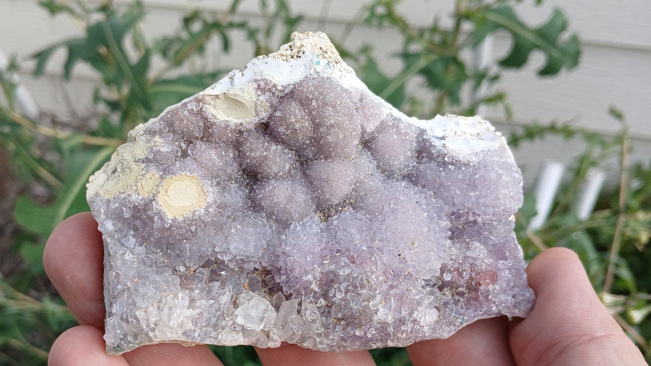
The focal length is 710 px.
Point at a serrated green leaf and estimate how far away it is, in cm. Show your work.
Position in the image: (529, 38)
Opposite edges: (466, 13), (579, 56)
Apparent size = √((579 − 466)² + (56 − 13)²) = 121 px
True size ≈ 9.9 cm
Depth = focal length × true size / apparent size = 710 × 9.9 / 121 = 58.1 cm
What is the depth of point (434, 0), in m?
0.72
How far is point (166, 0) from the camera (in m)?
0.75
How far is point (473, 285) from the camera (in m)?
0.42
